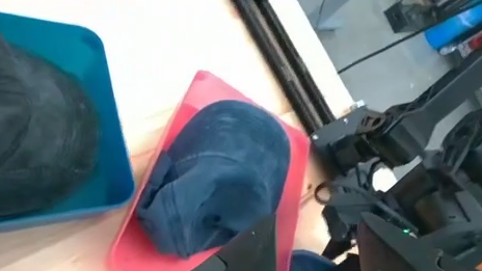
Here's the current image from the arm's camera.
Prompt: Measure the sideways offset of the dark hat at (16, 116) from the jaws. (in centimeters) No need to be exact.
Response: Left by 20 centimeters

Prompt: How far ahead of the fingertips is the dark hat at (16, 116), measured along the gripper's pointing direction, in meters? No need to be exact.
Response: 0.14 meters

